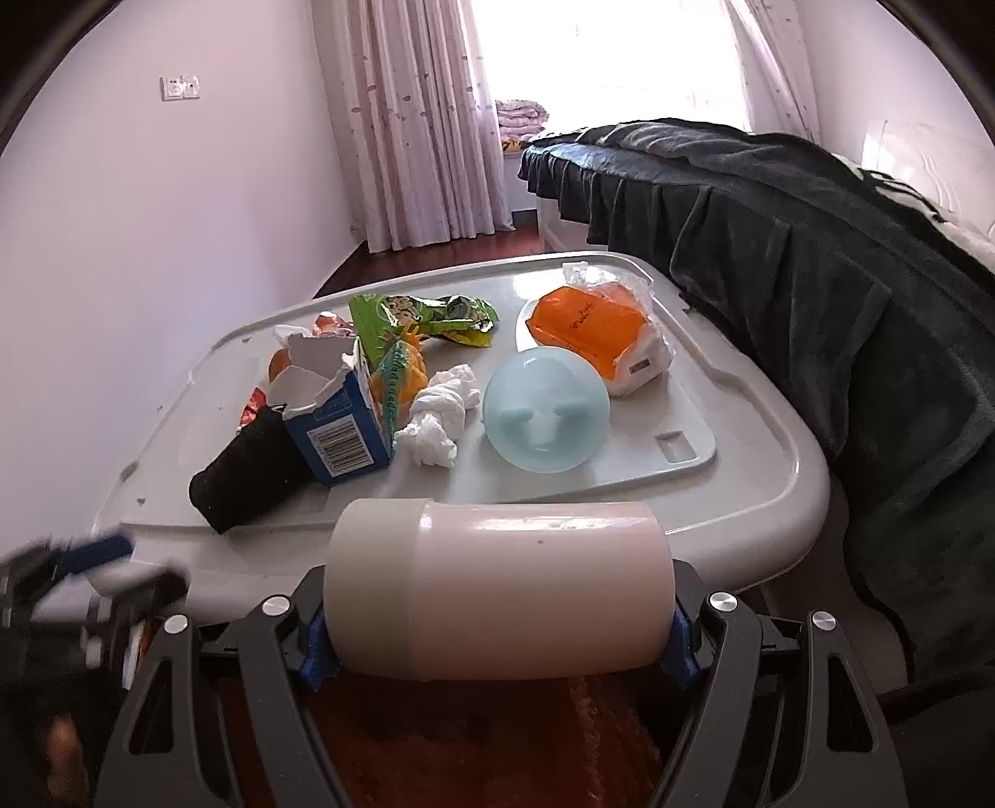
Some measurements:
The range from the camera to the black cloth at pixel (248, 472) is 19.0 centimeters.
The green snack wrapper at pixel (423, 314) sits 31.5 centimeters from the camera.
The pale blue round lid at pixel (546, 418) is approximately 6.3 centimeters in width.
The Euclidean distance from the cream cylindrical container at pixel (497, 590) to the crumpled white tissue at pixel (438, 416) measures 15.9 centimeters.
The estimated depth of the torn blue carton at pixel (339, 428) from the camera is 20.1 centimeters.
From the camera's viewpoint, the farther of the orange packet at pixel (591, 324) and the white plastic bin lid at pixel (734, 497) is the orange packet.
